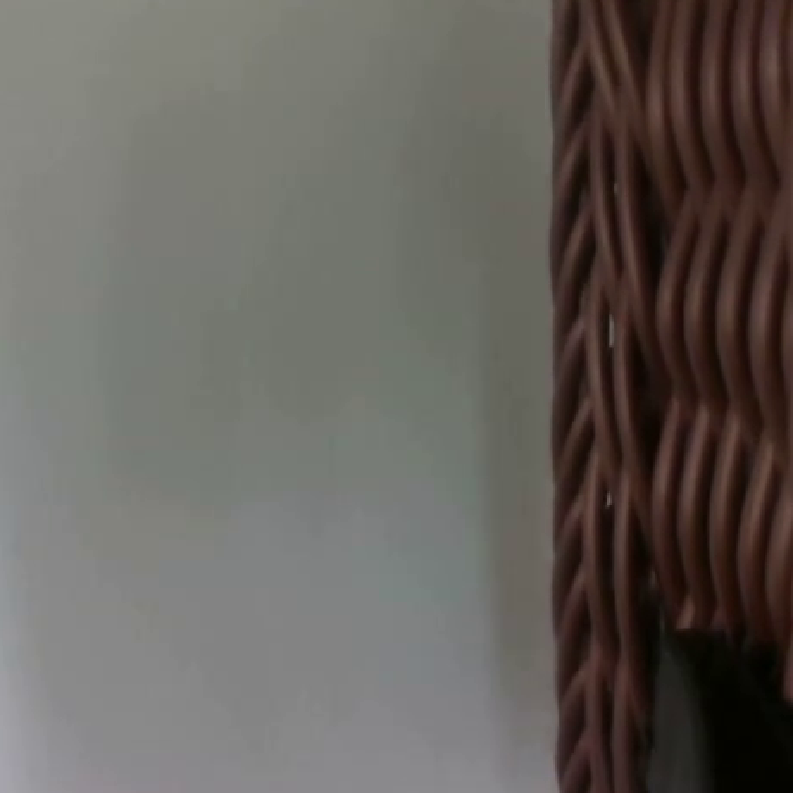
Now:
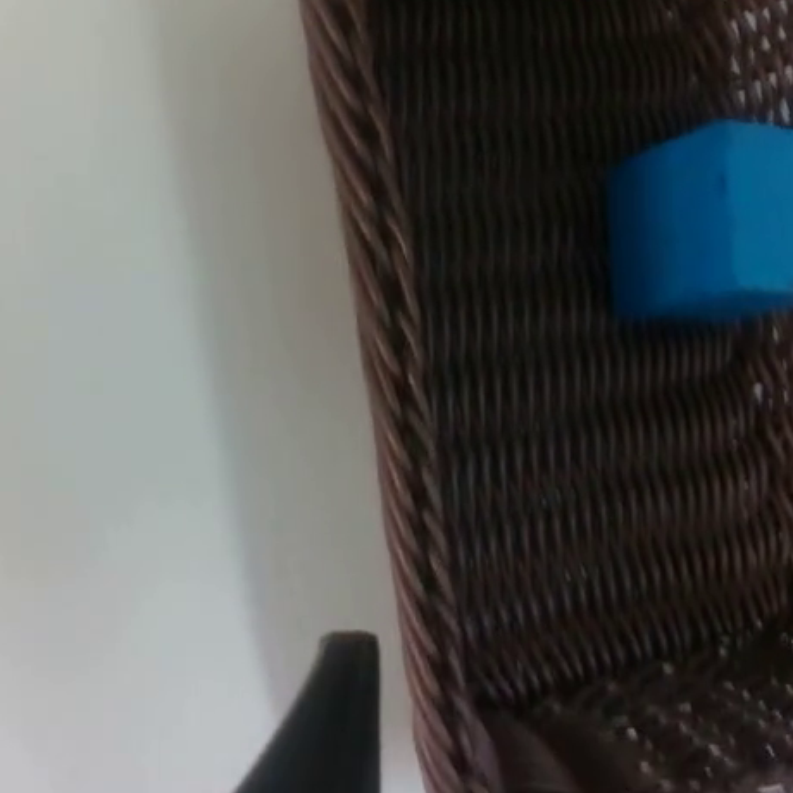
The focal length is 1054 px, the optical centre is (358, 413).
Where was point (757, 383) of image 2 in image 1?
out of view
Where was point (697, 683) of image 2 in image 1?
out of view
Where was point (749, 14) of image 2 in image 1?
out of view
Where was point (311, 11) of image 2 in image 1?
out of view
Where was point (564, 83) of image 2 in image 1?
out of view
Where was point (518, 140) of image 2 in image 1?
out of view
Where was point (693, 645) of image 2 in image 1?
out of view
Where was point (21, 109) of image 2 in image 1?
out of view
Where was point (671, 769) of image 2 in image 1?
out of view
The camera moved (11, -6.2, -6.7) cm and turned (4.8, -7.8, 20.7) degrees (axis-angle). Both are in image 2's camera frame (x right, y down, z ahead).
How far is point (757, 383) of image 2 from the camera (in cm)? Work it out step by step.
Match in image 1: out of view, so can't triangulate
Depth by eye ≈ 36.5 cm
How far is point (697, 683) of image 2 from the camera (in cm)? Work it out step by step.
Match in image 1: out of view, so can't triangulate
Depth by eye ≈ 32.9 cm
